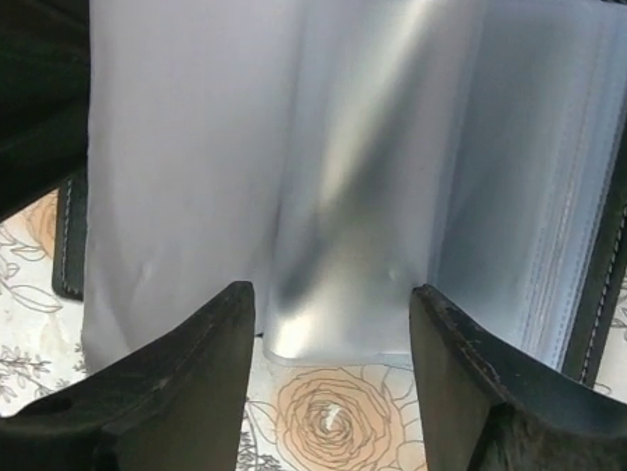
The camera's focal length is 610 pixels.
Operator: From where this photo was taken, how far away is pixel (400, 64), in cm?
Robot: 13.3
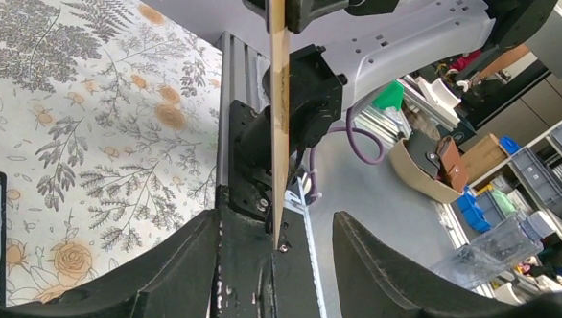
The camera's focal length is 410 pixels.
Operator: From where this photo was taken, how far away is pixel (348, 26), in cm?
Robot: 72.6
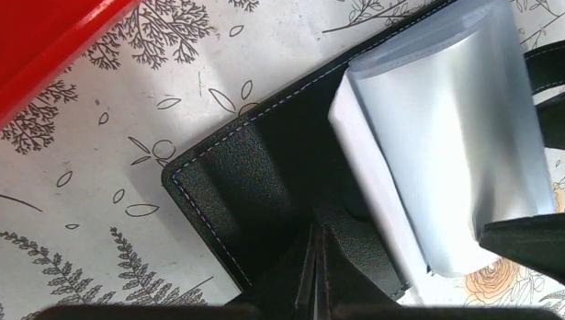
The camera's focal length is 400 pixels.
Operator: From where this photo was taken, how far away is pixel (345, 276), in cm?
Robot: 9.0
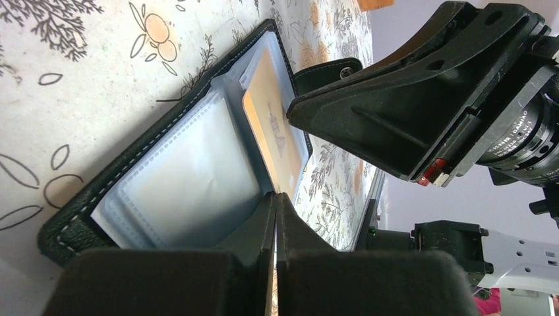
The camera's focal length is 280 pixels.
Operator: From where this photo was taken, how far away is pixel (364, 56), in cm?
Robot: 46.4
